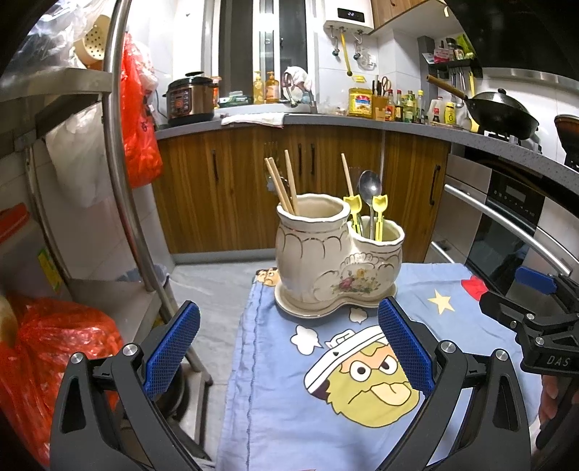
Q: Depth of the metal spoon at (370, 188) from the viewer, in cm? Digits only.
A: 30.7
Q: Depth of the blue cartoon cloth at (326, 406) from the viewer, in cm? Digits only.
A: 18.6
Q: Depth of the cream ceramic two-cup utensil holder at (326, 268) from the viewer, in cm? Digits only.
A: 24.6
